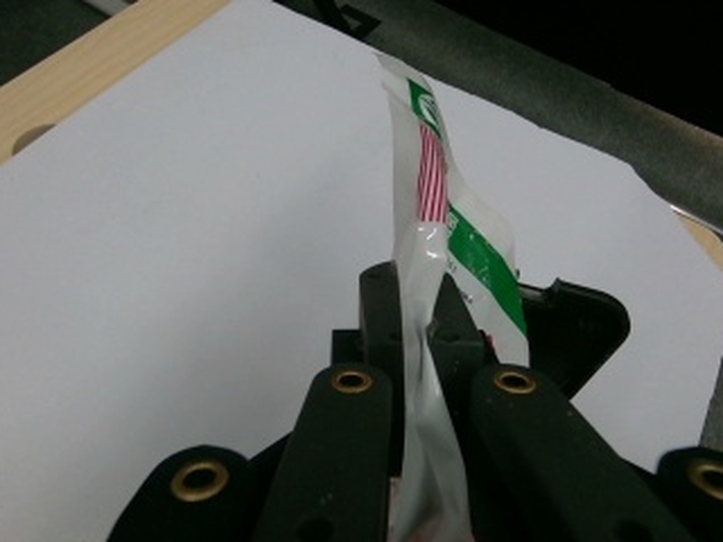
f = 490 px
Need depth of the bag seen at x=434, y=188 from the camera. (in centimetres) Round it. I'd say 10 cm.
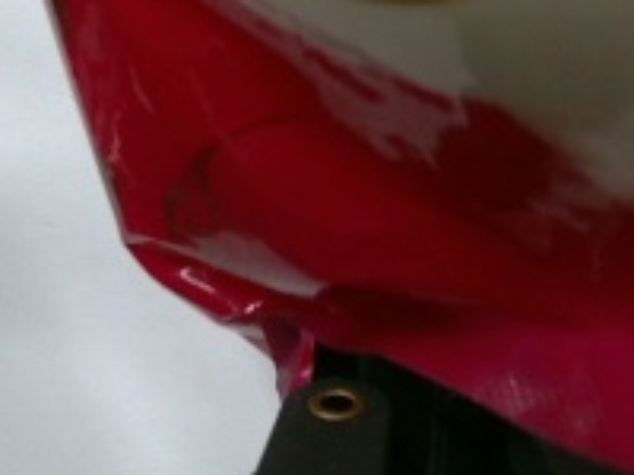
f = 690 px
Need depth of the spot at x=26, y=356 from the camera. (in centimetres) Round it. I'd say 20 cm.
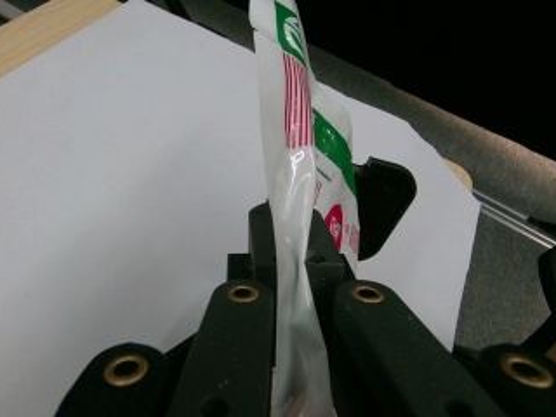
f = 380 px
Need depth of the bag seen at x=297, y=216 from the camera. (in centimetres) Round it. I'd say 9 cm.
